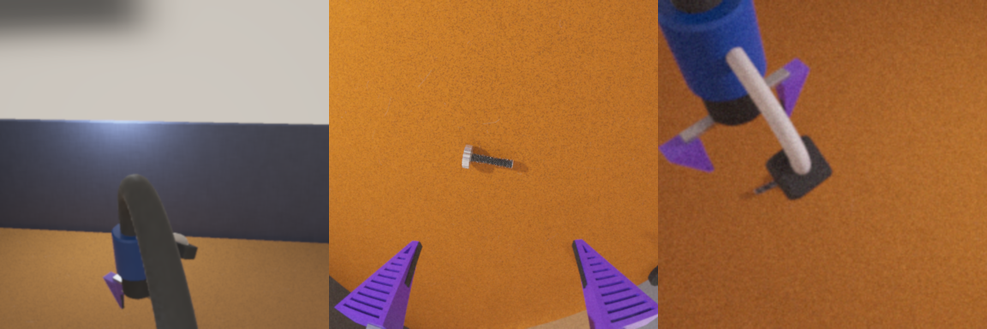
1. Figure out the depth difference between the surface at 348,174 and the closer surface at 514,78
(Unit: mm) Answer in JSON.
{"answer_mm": 62}
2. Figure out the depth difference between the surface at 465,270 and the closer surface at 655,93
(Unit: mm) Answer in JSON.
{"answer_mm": 139}
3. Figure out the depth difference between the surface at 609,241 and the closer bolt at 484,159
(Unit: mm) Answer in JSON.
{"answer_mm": 64}
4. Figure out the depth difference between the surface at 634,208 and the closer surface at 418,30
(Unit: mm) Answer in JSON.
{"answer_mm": 73}
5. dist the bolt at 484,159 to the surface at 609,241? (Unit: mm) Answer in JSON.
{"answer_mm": 234}
